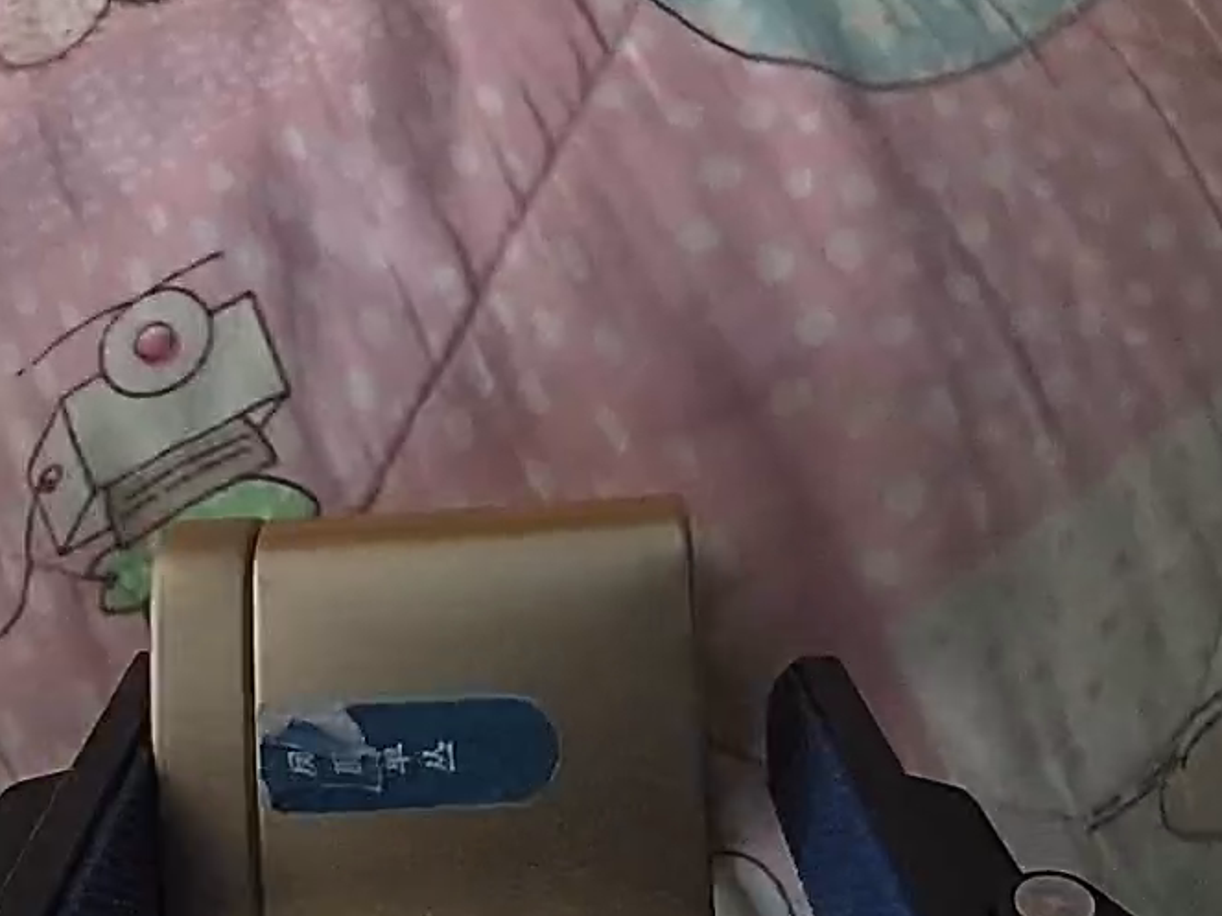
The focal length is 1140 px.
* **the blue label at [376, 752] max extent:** 2.7 centimetres
